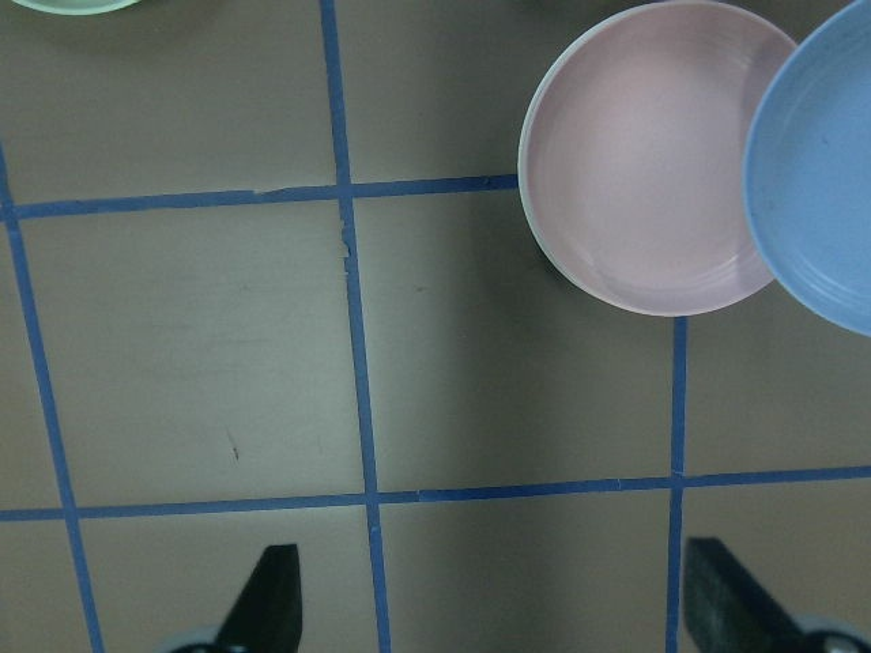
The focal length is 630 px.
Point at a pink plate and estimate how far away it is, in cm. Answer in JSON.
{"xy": [640, 116], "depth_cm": 43.0}
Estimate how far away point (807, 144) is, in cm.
38.5
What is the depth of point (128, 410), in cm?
48.2
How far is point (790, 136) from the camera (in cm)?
38.4
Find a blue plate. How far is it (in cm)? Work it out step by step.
Location: (809, 142)
Endpoints: (807, 40), (807, 305)
Size in pixels = 305 - 40 = 265 px
Actual size ~ 15.7 cm
Distance = focal length * actual size / size in pixels = 630 * 15.7 / 265 = 37.3 cm
